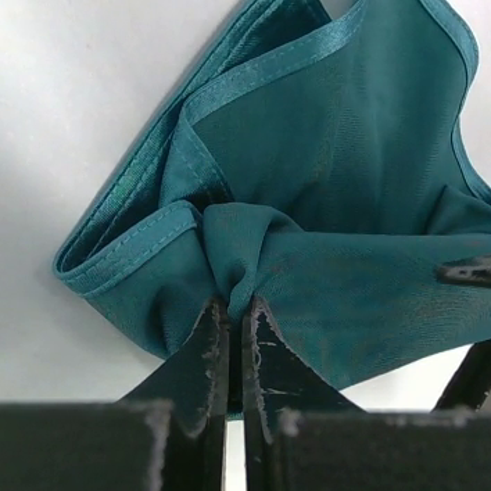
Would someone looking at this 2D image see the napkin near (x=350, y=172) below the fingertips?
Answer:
No.
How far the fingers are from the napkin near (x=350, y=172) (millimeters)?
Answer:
82 mm in a straight line.
